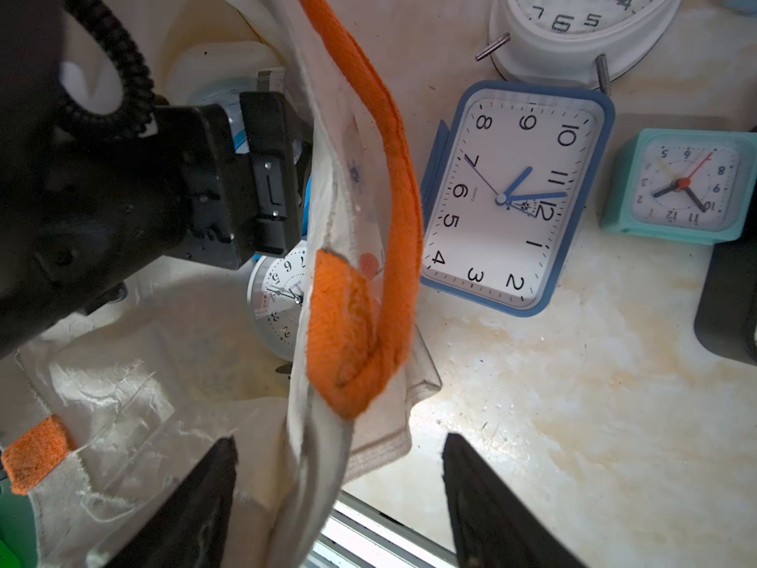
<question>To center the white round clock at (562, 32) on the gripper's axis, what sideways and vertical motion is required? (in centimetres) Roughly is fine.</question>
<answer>right: 15 centimetres, up: 13 centimetres</answer>
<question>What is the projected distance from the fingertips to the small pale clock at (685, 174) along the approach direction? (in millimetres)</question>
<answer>approx. 150 millimetres</answer>
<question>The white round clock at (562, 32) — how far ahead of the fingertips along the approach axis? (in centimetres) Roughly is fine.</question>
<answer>approx. 20 centimetres</answer>
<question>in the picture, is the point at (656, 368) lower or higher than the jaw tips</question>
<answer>higher</answer>
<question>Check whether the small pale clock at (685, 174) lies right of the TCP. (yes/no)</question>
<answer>yes</answer>
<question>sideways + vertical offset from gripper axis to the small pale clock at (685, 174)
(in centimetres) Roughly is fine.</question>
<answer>right: 23 centimetres, up: 5 centimetres</answer>
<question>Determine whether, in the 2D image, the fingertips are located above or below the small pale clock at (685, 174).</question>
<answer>below</answer>
